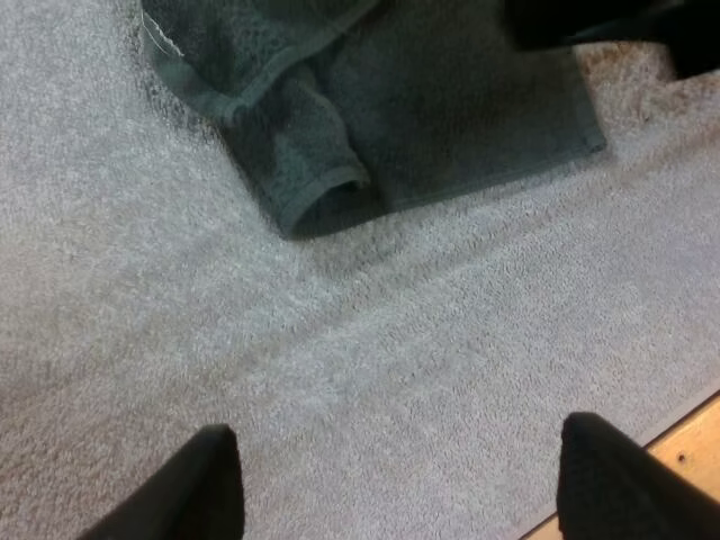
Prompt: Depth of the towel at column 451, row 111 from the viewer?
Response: ~0.372m

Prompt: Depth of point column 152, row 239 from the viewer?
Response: ~0.333m

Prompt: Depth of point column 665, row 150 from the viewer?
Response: ~0.402m

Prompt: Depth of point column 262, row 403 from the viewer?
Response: ~0.331m

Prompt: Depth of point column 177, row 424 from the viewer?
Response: ~0.321m

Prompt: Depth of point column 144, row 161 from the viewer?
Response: ~0.338m

